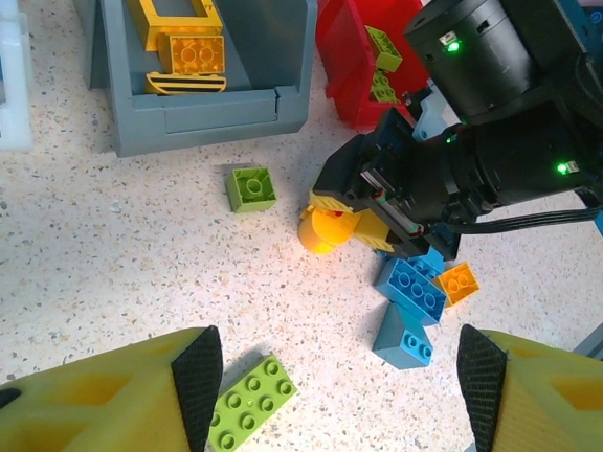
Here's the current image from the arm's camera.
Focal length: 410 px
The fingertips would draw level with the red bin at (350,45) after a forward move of 36.9 cm.
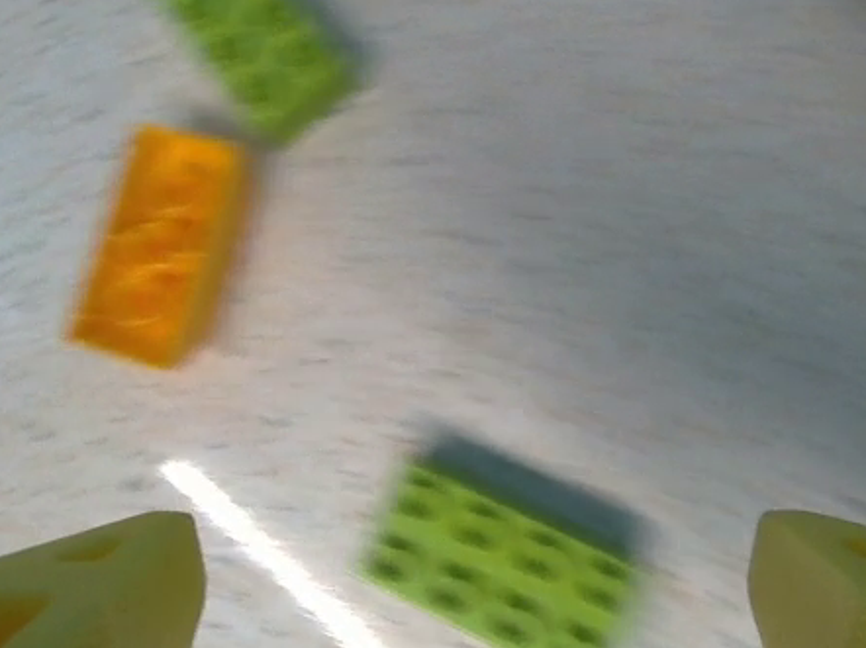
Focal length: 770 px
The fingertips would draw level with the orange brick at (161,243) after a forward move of 12.2 cm.
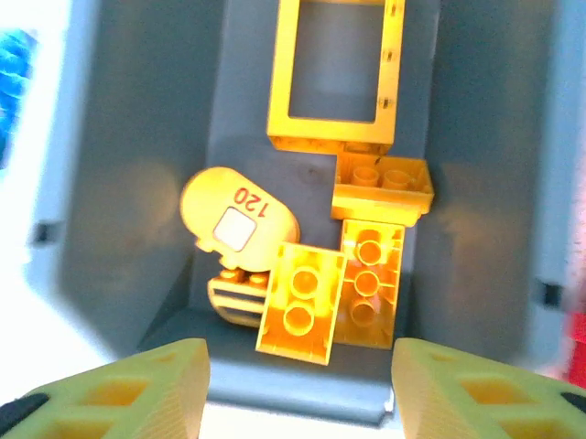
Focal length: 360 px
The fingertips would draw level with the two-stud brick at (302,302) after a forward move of 5.7 cm.
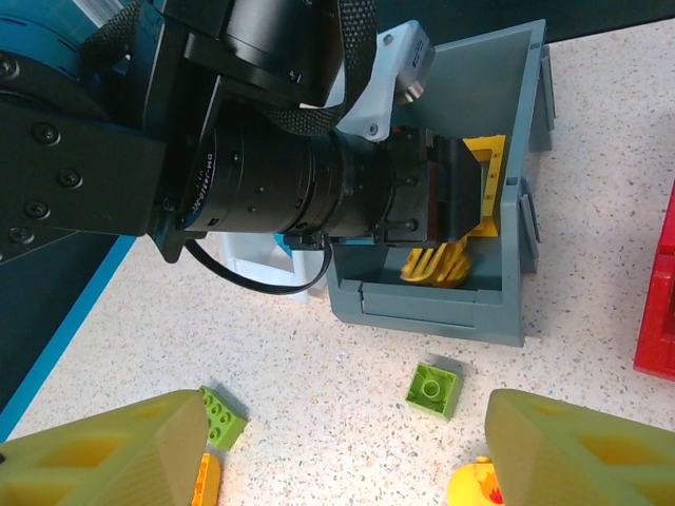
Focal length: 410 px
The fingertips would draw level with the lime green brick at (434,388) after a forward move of 17.0 cm.
